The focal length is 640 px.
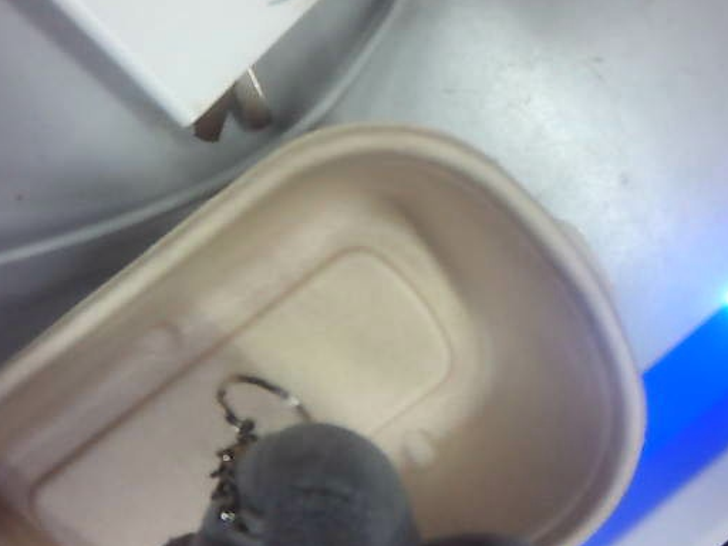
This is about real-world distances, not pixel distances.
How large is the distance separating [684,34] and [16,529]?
229 mm

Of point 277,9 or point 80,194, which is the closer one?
point 277,9

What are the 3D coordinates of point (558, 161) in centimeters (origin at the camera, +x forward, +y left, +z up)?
(17.9, -5.4, 3.1)

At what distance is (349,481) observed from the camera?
0.306 feet

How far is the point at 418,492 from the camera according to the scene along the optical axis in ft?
0.606

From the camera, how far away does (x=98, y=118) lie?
16.2cm

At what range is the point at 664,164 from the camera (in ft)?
0.598

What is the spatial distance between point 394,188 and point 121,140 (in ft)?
0.226

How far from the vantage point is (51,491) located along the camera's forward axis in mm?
182

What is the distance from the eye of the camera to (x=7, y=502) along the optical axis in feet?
0.593

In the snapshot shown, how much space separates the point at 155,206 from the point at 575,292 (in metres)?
0.105

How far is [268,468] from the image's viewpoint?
9.7 cm

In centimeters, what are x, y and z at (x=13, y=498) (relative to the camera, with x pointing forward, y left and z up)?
(18.1, 9.7, -6.3)

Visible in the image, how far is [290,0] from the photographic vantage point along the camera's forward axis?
13.2 cm

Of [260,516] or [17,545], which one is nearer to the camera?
[260,516]

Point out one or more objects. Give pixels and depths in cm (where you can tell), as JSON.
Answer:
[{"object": "small metal keyring", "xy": [260, 403]}, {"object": "toy", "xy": [344, 533], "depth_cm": 8.7}]

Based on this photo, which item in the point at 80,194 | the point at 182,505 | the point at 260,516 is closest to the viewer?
the point at 260,516

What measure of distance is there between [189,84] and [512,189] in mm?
68
